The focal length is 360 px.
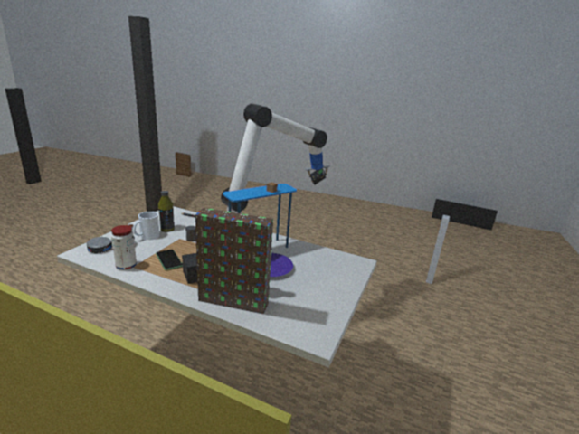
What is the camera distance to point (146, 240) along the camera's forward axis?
4.910 ft

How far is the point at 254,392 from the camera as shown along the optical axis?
64.80 inches

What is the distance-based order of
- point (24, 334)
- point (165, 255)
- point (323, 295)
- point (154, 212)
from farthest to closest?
1. point (154, 212)
2. point (165, 255)
3. point (323, 295)
4. point (24, 334)

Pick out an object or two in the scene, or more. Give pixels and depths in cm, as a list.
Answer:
- mug (147,225): 147.1 cm
- can (99,245): 136.0 cm
- jar (123,247): 124.1 cm
- box (233,259): 106.2 cm

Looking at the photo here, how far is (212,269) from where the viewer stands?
109.2cm

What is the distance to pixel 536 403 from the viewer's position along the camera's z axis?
5.576ft

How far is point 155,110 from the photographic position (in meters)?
2.679

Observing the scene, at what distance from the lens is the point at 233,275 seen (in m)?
1.082

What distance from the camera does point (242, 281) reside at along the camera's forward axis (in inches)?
42.67

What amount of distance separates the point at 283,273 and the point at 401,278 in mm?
1587

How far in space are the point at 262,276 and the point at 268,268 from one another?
0.030 m

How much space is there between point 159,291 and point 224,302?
23.0cm

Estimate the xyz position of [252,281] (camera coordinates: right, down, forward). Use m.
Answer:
(-0.109, 0.192, 1.076)

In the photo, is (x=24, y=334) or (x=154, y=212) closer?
(x=24, y=334)

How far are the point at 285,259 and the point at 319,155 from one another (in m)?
0.590

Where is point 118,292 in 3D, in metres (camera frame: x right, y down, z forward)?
(-1.060, 0.470, 2.251)

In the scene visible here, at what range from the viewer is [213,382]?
70.6cm

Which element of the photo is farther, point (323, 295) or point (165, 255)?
point (165, 255)
